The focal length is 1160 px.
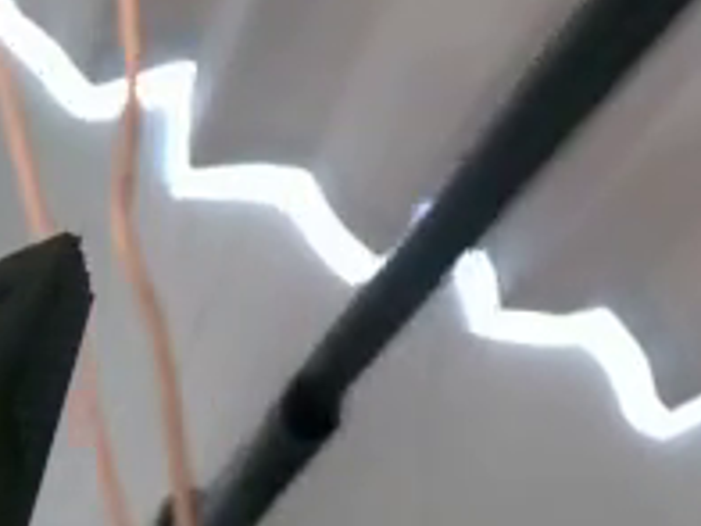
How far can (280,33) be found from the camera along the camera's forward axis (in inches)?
48.13

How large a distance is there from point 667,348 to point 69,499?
743 mm

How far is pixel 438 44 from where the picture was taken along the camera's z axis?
1.168 meters

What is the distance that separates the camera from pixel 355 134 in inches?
52.59

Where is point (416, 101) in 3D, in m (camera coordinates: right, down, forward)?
(0.073, -0.173, 1.252)

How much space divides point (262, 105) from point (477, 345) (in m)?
0.373

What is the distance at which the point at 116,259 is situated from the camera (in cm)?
127.2

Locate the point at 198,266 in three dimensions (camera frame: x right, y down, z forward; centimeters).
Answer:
(-16.6, 0.4, 129.9)

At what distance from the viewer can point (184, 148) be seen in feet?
4.394

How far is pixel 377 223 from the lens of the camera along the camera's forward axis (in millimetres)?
1367

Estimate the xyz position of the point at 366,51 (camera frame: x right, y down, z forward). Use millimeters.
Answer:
(19, -219, 1209)

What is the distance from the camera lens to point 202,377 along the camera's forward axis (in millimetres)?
1258

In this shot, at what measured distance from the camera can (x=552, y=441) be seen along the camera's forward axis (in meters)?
1.357

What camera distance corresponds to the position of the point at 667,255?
1375mm
